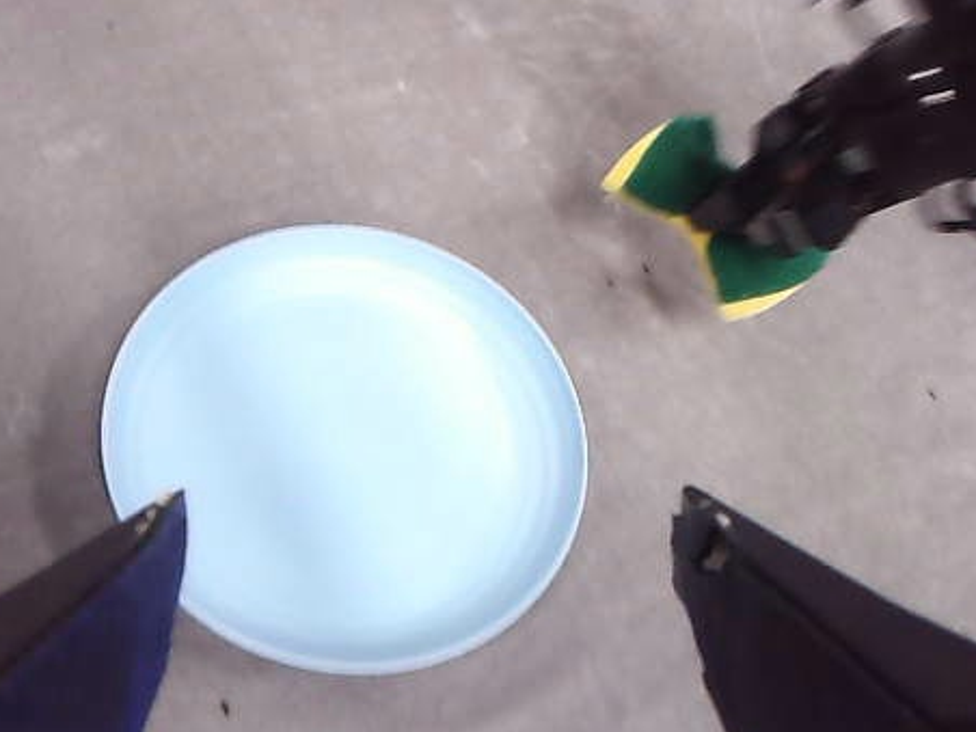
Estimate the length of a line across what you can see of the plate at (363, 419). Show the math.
True size ~ 20.0 cm
Edges: (212, 254), (485, 642)
Size in the image = sqrt((485 - 212)**2 + (642 - 254)**2) = 474 px
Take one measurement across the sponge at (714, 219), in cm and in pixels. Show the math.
True size ~ 10.0 cm
Edges: (644, 139), (783, 298)
Size in the image = sqrt((783 - 644)**2 + (298 - 139)**2) = 211 px
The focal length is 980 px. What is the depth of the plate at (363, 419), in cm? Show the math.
Distance from the camera = focal length * true size / size in the image = 980 * 20.0 / 474 = 41.4 cm
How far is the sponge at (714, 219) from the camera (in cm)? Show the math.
Distance from the camera = focal length * true size / size in the image = 980 * 10.0 / 211 = 46.4 cm
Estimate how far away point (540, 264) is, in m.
0.509
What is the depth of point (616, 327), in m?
0.499
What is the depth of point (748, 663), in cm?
10.9
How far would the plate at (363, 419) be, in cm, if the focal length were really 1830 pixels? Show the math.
Distance from the camera = focal length * true size / size in the image = 1830 * 20.0 / 474 = 77.2 cm
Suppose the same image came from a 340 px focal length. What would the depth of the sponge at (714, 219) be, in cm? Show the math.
Distance from the camera = focal length * true size / size in the image = 340 * 10.0 / 211 = 16.1 cm
